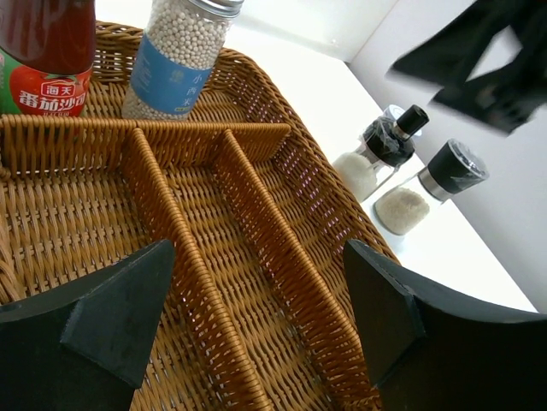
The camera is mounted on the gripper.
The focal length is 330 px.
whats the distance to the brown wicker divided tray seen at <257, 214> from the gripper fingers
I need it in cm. 14.0 centimeters away.
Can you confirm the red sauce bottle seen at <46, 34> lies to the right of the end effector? Nope
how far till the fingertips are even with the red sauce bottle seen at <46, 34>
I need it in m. 0.108 meters or so.
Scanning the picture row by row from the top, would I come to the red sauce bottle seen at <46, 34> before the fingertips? Yep.
